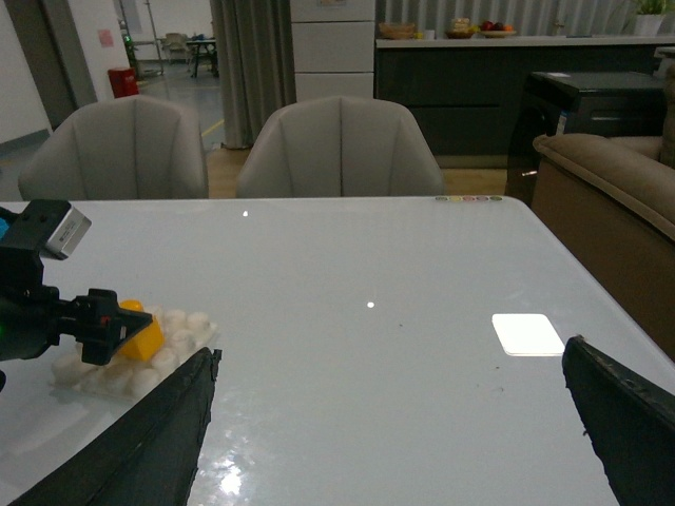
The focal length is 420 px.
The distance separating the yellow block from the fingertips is 38.9 cm.
